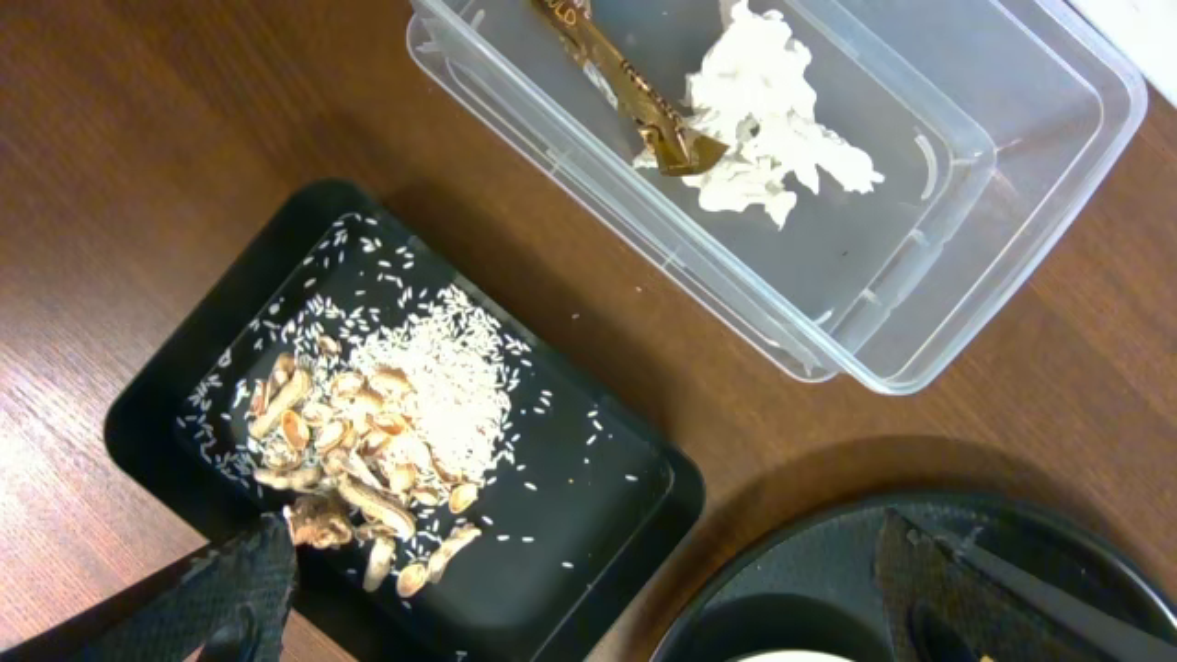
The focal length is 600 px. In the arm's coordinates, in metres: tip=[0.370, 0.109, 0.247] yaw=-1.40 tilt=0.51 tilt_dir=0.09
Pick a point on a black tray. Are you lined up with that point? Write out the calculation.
Black tray: at (517, 607)
Where the gripper would land: (566, 414)
Gap right in the image ≈ -0.027 m
Gap up in the image ≈ -0.112 m
Image right, in the arm's axes = (cos(yaw), sin(yaw)) = (cos(-1.40), sin(-1.40)) = (0.170, -0.985)
Image up, in the arm's axes = (-sin(yaw), cos(yaw)) = (0.985, 0.170)
Move = gap right * image right + gap up * image up = -0.027 * (0.170, -0.985) + (-0.112) * (0.985, 0.170) = (-0.115, 0.008) m
Target = tip + move = (0.370, 0.109) + (-0.115, 0.008) = (0.255, 0.117) m
Length of the move = sqrt((-0.115)^2 + 0.008^2) = 0.115 m
Lined up (within 0.02 m)? 0.115 >= 0.02, so no
